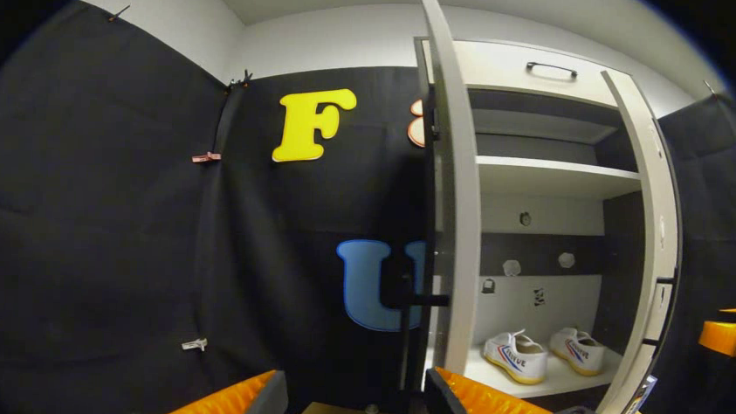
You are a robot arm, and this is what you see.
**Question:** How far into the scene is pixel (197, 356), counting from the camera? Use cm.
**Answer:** 66.8 cm.

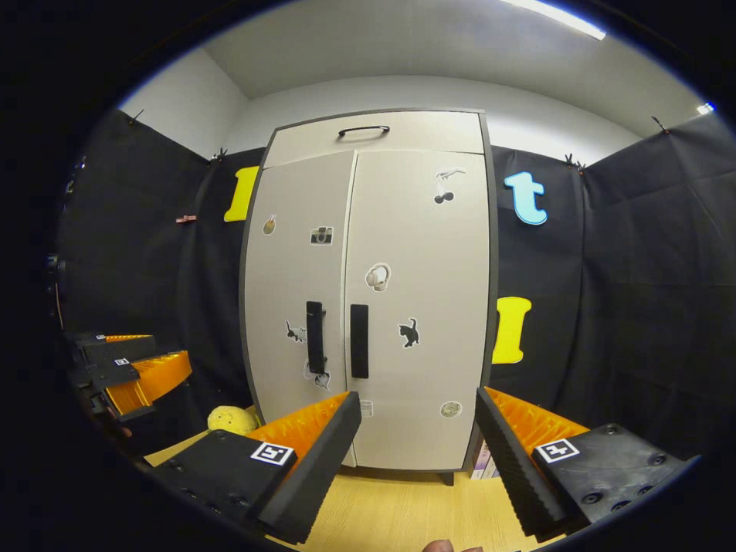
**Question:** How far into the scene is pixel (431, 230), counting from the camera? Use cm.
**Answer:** 41.1 cm.

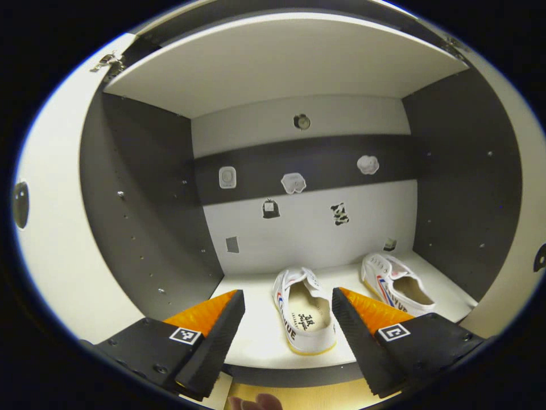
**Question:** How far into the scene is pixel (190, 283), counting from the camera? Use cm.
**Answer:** 28.0 cm.

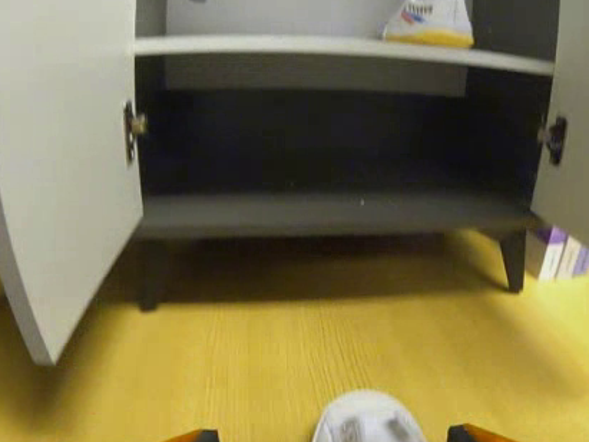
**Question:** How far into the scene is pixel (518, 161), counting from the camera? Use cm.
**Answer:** 54.2 cm.

